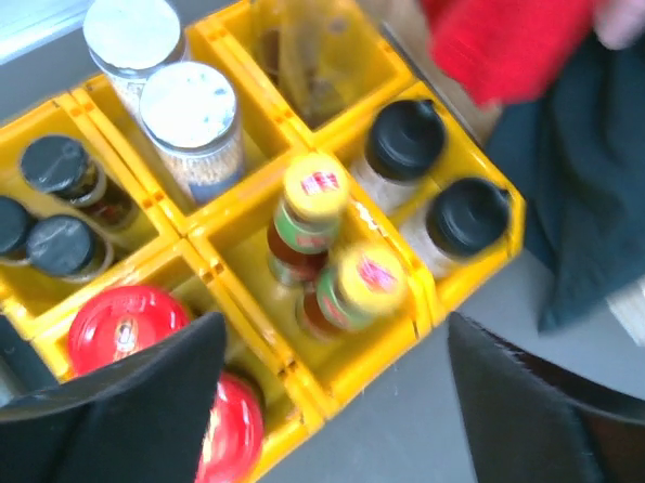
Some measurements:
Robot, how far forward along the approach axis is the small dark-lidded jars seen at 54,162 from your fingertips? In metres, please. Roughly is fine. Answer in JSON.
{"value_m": 0.15}

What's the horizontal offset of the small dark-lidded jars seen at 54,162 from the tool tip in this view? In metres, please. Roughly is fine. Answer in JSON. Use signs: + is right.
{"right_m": -0.19}

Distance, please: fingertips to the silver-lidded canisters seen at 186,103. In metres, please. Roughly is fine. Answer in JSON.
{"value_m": 0.18}

